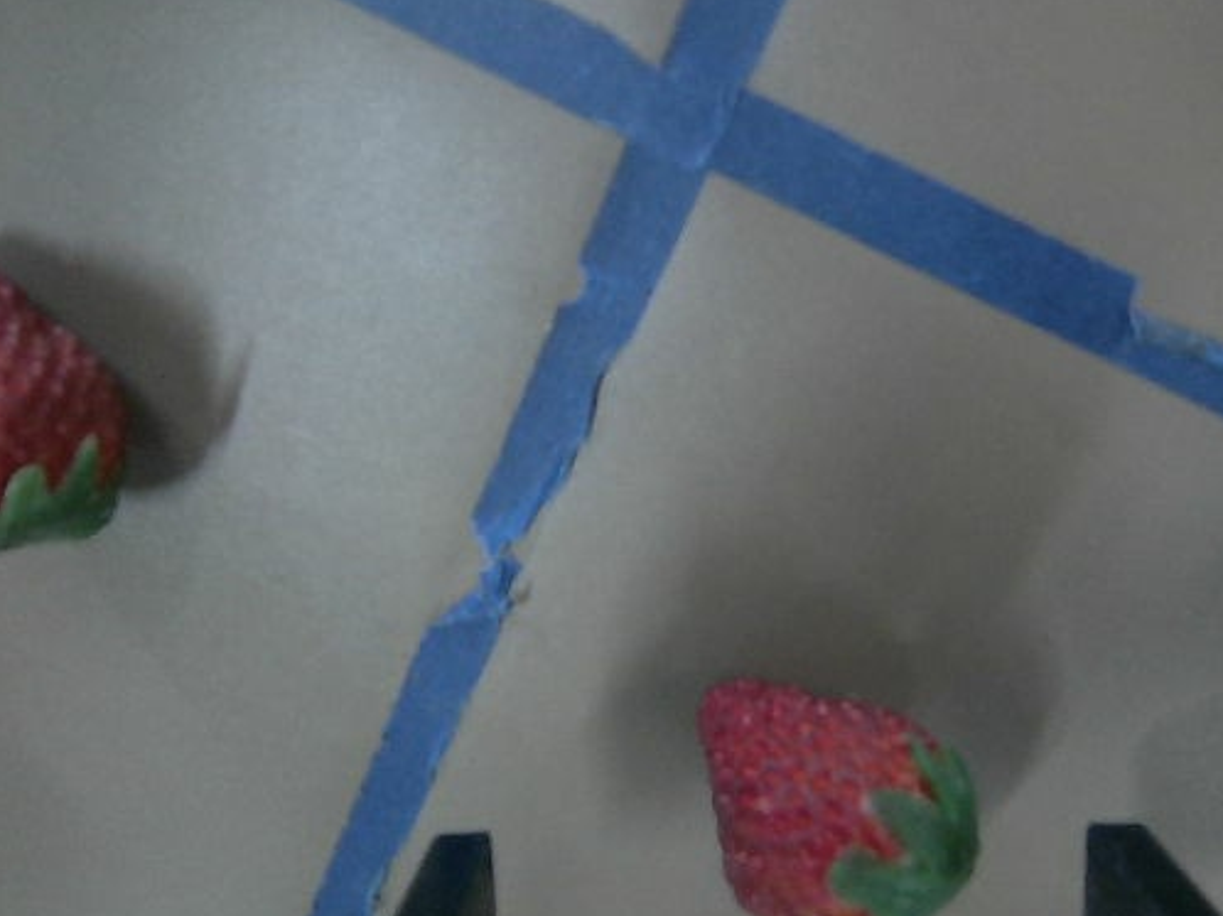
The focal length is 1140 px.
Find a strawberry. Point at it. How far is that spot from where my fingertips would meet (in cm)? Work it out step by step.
Where the fingertips would meet: at (785, 871), depth: about 16.0 cm
Strawberry: at (846, 811), depth: about 13.1 cm
Ahead = object depth - fingertip depth = 13.1 - 16.0 = -2.9 cm
Right of the fingertips: about 0.5 cm
Down from the fingertips: about -1.7 cm
Distance = sqrt(ahead^2 + right^2 + down^2) = sqrt((-2.9)^2 + 0.5^2 + (-1.7)^2) = 3.4 cm
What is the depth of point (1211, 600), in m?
0.141
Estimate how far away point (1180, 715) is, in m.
0.148
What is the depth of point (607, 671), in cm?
15.9
